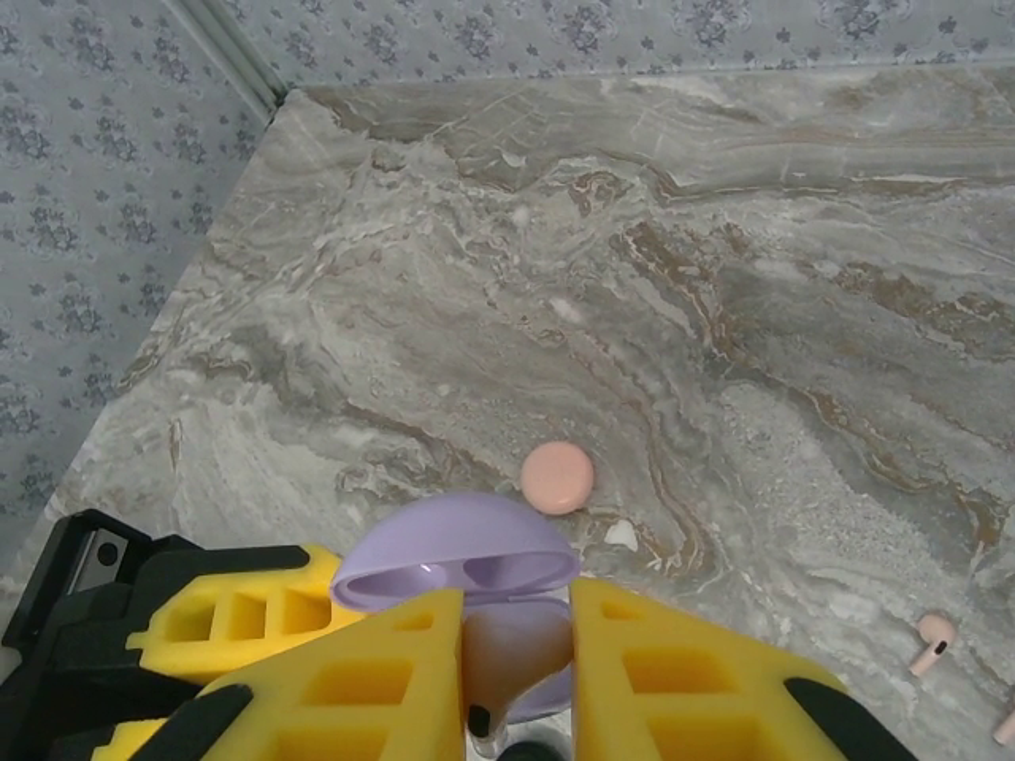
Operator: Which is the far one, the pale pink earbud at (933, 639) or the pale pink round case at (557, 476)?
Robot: The pale pink round case, it's more distant.
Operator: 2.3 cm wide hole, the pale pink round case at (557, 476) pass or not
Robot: No
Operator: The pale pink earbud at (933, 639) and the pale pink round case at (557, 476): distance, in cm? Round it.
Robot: Looks like 22 cm.
